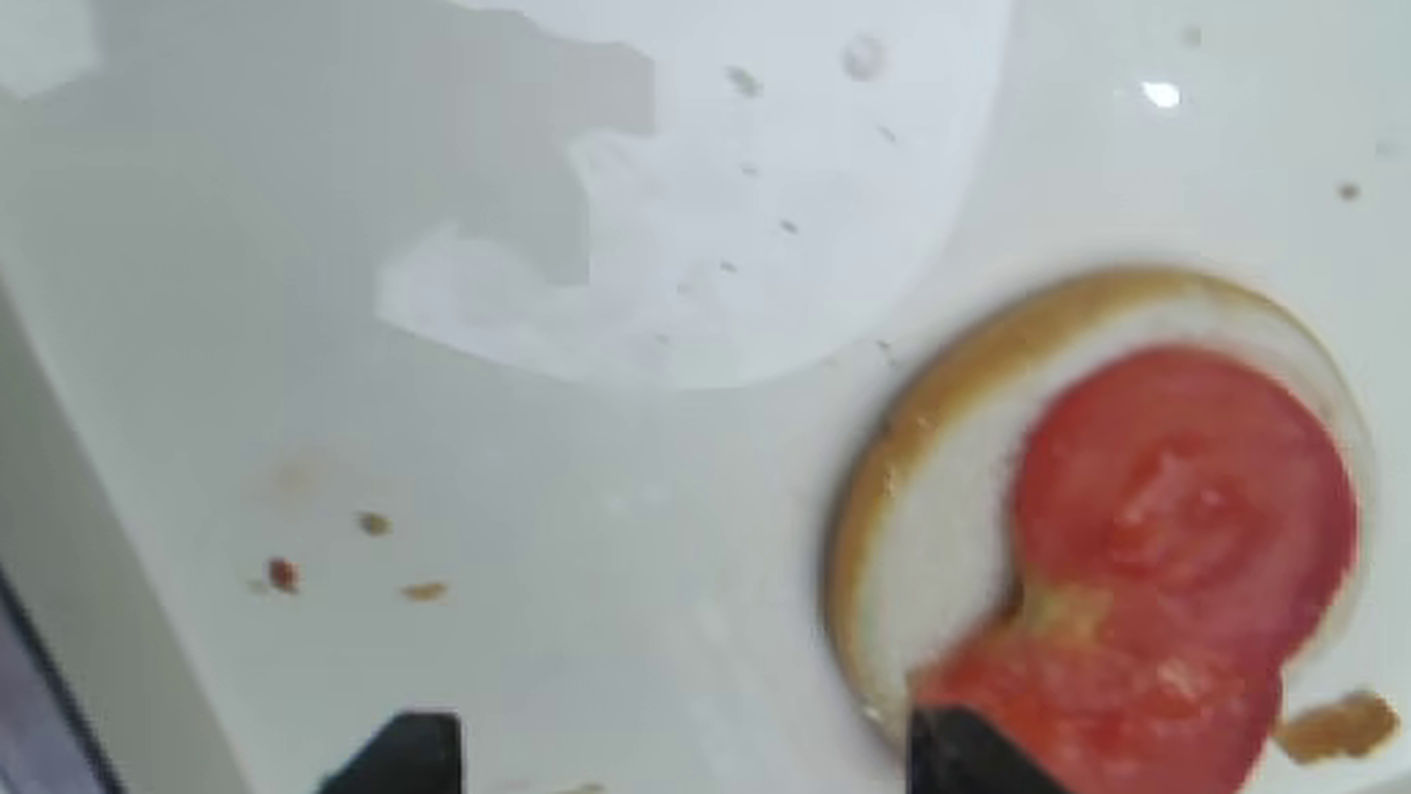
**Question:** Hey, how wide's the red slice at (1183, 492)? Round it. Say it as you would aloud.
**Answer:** five centimetres

